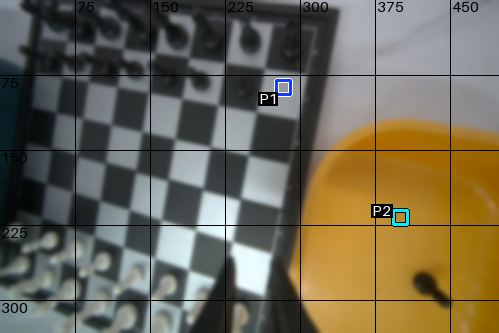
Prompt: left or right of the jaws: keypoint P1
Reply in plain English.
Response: Confirmed: right.

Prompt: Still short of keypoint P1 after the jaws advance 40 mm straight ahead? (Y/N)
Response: Y.

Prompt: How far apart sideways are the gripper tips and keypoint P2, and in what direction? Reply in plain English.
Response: Just about 127 mm right.

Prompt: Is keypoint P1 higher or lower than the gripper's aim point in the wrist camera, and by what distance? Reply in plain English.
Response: Looks like 64 mm up.

